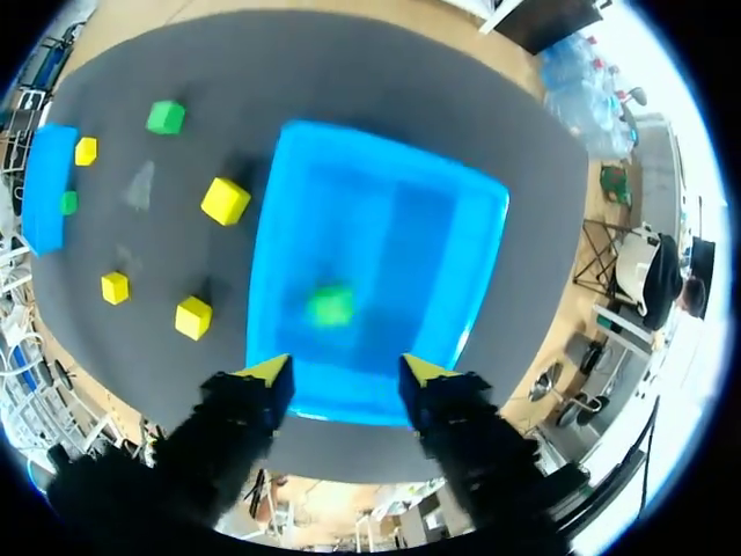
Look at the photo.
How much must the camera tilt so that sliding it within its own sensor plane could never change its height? roughly 17°
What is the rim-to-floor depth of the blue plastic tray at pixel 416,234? roughly 7.1 centimetres
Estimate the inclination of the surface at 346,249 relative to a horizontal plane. roughly 1°
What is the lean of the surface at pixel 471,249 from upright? roughly 3°
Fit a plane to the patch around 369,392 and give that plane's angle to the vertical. roughly 1°
